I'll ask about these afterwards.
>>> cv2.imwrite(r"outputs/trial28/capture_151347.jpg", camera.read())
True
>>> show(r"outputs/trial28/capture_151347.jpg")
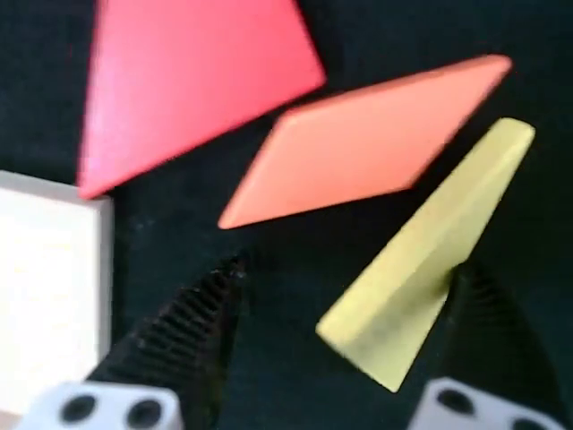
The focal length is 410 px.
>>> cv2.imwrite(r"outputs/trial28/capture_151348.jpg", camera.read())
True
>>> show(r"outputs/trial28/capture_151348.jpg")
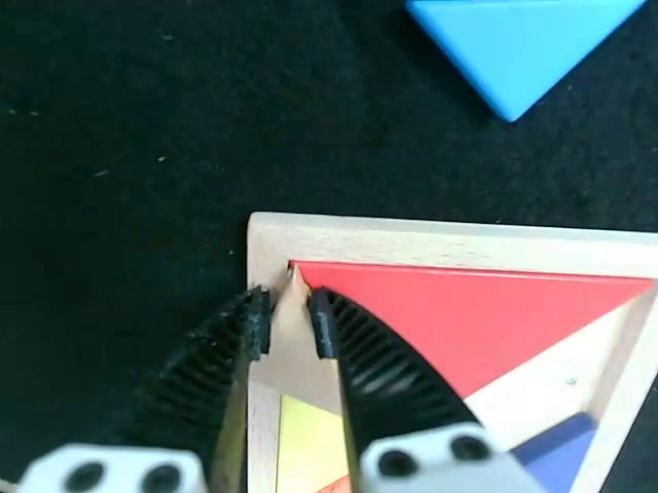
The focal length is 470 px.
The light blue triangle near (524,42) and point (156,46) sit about 3.1 inches from each other.
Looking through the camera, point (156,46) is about 4.1 inches away.
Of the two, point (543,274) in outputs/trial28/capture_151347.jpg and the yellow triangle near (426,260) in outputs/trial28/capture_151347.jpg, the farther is point (543,274) in outputs/trial28/capture_151347.jpg.
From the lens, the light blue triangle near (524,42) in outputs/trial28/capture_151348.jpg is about 3.8 inches away.
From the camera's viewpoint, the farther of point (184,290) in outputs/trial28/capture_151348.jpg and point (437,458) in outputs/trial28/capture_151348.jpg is point (184,290) in outputs/trial28/capture_151348.jpg.
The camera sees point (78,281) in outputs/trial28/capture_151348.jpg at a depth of 5.1 inches.
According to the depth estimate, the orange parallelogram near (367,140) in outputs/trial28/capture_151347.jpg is 3.8 inches from the camera.
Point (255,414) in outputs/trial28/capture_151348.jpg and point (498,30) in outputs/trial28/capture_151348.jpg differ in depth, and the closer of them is point (498,30) in outputs/trial28/capture_151348.jpg.
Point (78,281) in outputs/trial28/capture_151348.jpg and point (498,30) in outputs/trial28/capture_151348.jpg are 4.8 inches apart.
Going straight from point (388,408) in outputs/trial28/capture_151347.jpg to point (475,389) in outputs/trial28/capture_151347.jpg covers 3.4 inches.
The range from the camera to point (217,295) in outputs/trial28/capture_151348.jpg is 5.2 inches.
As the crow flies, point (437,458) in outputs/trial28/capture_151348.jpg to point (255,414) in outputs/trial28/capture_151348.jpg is 3.3 inches.
